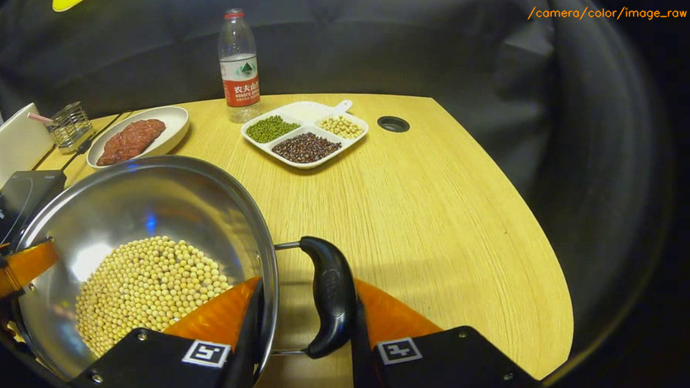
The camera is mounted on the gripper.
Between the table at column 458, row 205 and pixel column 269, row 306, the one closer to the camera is pixel column 269, row 306.
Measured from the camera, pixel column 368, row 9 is 13.8 inches away.
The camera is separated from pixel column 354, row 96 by 18.6 inches.
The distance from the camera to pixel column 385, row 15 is 14.2 inches.
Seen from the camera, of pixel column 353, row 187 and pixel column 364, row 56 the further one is pixel column 364, row 56.
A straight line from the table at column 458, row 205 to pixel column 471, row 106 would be 15.1 inches long.
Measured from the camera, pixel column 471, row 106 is 19.7 inches away.
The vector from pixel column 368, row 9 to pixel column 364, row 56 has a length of 4.7 inches.
